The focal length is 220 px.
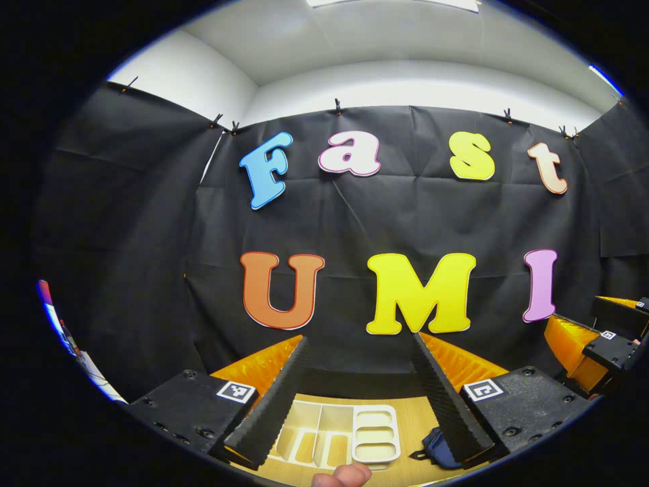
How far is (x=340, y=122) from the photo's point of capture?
77.1cm

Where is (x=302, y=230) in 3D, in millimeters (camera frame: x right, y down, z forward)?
(-79, -52, 762)

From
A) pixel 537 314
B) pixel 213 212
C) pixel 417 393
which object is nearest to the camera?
pixel 537 314

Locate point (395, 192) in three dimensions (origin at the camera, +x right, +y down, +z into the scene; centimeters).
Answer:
(23.0, -19.5, 67.4)

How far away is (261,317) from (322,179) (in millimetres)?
621

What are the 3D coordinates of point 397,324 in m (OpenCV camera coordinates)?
(0.232, 0.307, 0.642)

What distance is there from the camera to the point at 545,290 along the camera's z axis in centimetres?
44.7

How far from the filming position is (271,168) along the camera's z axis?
0.82 meters

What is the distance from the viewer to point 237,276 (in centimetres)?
79.7

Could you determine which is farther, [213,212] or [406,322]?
[213,212]

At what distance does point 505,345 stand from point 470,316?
22.6cm

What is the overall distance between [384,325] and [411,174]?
1.954 feet

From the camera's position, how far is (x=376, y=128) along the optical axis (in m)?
0.73

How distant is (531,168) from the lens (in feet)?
1.73

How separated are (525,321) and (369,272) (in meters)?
0.65

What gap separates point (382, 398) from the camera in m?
0.63

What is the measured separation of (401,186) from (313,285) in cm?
48.7

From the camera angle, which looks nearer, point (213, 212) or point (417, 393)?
point (417, 393)

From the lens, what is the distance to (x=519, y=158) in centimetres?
55.8

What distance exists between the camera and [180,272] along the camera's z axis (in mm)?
743

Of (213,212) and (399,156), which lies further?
(213,212)

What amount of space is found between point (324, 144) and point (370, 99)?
0.65 metres

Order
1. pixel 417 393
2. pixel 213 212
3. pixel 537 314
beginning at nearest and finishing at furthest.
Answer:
pixel 537 314 → pixel 417 393 → pixel 213 212
